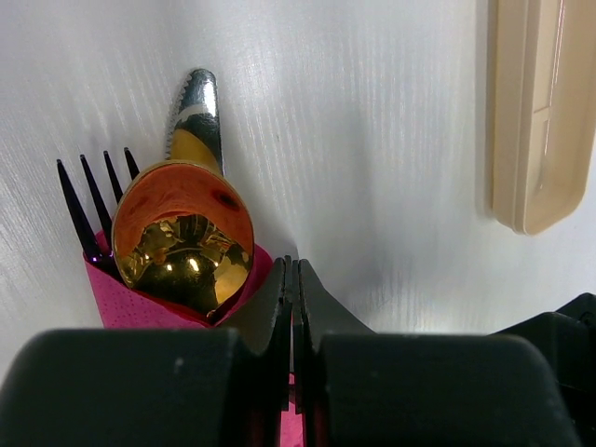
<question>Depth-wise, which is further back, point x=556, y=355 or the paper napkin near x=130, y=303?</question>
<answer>The paper napkin near x=130, y=303</answer>
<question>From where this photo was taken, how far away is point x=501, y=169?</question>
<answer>18.4 centimetres</answer>
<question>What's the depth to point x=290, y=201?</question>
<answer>14.5 centimetres</answer>
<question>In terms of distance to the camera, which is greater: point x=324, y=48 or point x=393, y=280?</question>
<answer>Point x=393, y=280</answer>
